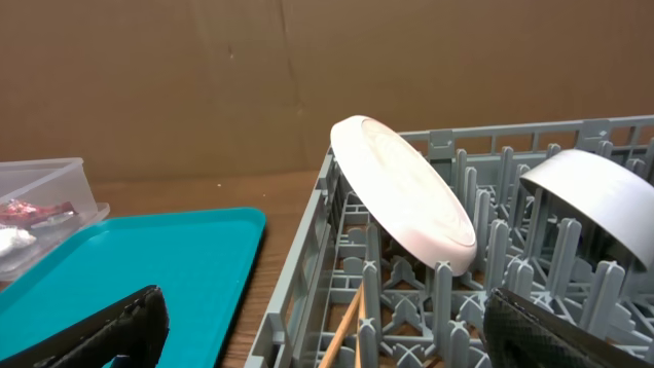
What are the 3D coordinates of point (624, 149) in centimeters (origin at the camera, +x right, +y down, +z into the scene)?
(38.1, -4.4, 42.7)

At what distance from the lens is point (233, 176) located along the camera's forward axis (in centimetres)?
67.4

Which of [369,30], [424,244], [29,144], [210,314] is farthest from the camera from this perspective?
[29,144]

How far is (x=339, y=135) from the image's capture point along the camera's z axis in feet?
0.943

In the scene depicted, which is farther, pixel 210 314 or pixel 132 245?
pixel 132 245

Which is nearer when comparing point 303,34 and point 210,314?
point 210,314

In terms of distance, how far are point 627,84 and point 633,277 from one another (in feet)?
1.341

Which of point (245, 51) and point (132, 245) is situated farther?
point (245, 51)

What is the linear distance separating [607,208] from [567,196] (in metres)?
0.026

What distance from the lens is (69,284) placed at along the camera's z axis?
1.359 ft

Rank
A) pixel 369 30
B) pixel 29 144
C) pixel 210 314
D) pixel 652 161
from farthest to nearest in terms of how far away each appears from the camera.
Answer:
pixel 29 144 → pixel 369 30 → pixel 652 161 → pixel 210 314

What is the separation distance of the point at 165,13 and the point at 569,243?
0.639m

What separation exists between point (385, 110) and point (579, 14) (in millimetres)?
313

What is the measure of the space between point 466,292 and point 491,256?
4.4 cm

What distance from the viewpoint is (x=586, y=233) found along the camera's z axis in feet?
1.045

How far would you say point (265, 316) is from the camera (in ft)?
0.662

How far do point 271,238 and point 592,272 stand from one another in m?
0.352

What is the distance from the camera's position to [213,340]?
31.2 cm

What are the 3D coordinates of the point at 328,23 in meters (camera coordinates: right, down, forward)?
(0.002, -0.258, 0.531)

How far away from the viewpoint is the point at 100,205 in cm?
58.8

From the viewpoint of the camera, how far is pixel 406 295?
1.012ft

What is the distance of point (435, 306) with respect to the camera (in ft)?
0.826

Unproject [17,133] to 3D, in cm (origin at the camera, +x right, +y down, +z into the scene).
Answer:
(-65.3, -10.8, 69.2)
